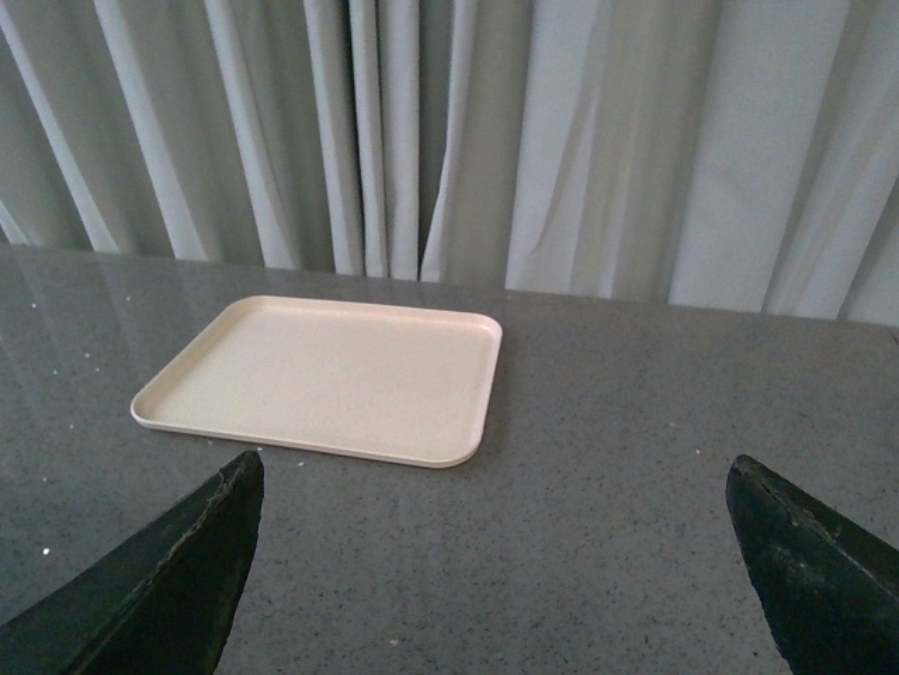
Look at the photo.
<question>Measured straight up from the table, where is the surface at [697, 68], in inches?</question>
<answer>It's 9.7 inches up.</answer>
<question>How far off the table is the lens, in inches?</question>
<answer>The camera is at 12.1 inches.</answer>
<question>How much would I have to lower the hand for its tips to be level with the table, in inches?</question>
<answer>The tips are 9.3 inches up.</answer>
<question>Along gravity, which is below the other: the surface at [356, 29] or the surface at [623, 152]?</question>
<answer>It's the surface at [623, 152].</answer>
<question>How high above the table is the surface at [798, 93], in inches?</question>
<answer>It's 9.2 inches up.</answer>
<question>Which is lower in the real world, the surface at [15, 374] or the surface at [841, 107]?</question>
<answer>It's the surface at [15, 374].</answer>
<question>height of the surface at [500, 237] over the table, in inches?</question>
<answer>Its height is 2.3 inches.</answer>
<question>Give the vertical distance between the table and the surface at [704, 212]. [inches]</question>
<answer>Its height is 4.5 inches.</answer>
